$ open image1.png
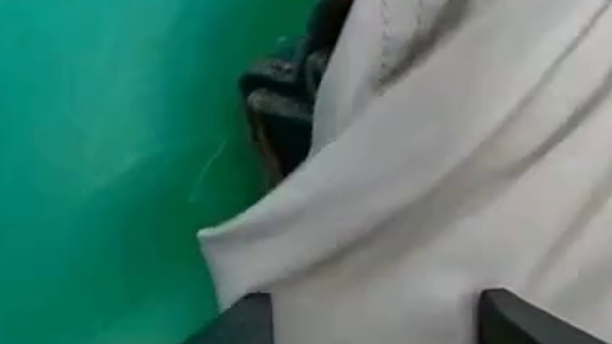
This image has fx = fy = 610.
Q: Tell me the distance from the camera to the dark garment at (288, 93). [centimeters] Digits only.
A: 11.8
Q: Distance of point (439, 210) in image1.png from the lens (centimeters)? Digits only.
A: 10.7
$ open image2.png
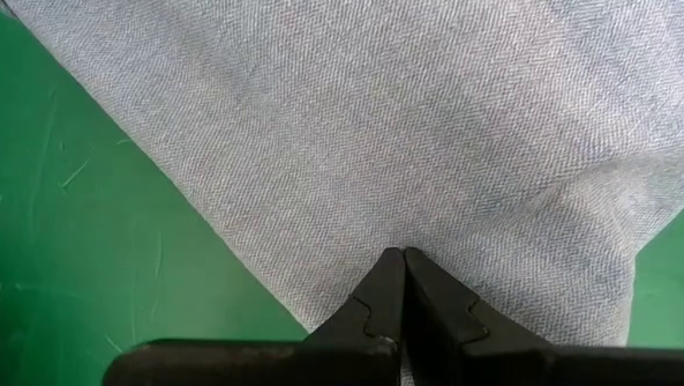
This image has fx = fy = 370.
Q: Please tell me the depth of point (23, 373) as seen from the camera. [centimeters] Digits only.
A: 13.3
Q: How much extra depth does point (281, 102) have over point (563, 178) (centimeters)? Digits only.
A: 2.0
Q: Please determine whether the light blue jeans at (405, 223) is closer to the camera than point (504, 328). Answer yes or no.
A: No
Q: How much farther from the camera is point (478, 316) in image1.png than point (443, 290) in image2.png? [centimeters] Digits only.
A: 2.7
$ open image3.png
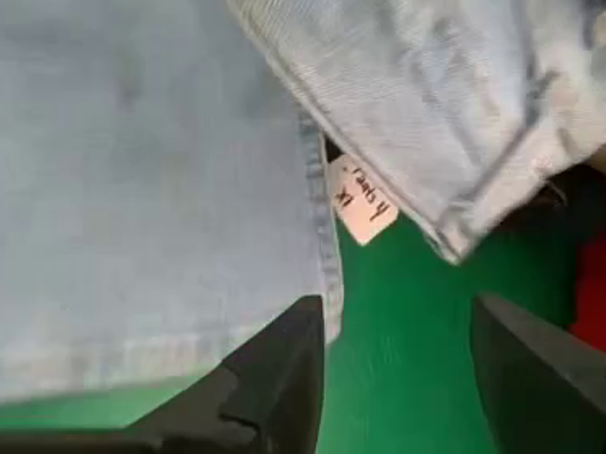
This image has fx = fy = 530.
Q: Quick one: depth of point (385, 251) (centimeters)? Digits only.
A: 31.1
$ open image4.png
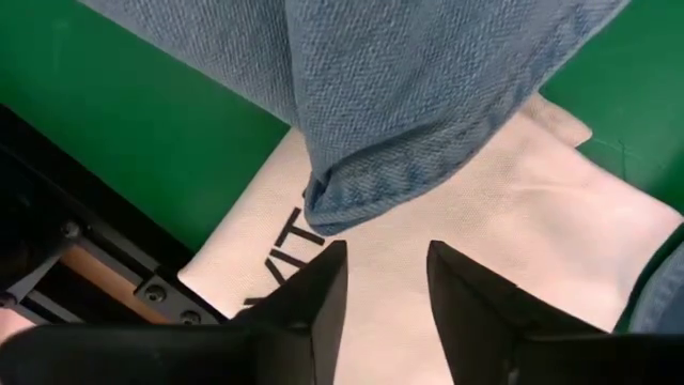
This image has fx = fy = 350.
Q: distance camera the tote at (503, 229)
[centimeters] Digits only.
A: 16.3
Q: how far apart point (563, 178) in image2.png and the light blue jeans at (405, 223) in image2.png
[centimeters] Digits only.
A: 4.2
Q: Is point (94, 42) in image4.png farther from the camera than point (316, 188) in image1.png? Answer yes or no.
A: Yes
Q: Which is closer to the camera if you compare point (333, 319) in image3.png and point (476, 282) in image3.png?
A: point (333, 319) in image3.png
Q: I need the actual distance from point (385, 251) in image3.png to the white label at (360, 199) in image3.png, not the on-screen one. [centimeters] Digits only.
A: 3.5
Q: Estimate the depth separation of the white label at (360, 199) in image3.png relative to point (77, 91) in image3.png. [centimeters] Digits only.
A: 6.5
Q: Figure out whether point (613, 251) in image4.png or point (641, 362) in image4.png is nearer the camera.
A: point (641, 362) in image4.png
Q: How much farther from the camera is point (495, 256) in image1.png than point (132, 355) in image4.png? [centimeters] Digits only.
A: 7.1
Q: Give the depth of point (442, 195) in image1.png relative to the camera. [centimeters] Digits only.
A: 10.6
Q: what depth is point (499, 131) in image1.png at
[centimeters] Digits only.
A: 10.6
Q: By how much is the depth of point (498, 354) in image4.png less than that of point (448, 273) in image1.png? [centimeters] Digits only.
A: 4.4
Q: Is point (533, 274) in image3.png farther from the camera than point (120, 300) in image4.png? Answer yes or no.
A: Yes
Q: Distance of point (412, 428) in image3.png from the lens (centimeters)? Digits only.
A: 30.0
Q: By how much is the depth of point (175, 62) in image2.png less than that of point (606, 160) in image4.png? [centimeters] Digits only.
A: 4.8
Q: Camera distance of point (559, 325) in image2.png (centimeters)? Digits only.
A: 9.0
